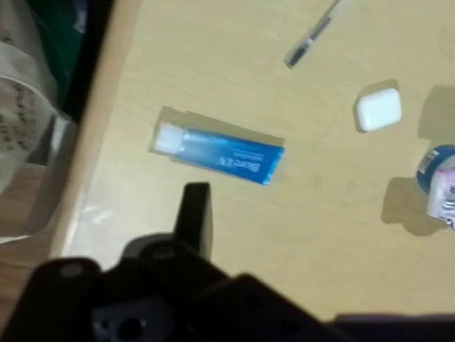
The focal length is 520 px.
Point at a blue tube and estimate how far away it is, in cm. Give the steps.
Location: (230, 155)
Opposite edges: (155, 141), (276, 166)
Apparent size = sqrt((276 - 155)**2 + (166 - 141)**2) = 124 px
True size ~ 14.4 cm
Depth = focal length * true size / apparent size = 520 * 14.4 / 124 = 60.4 cm
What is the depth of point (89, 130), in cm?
55.9
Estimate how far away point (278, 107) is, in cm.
60.1
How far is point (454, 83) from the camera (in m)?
0.640
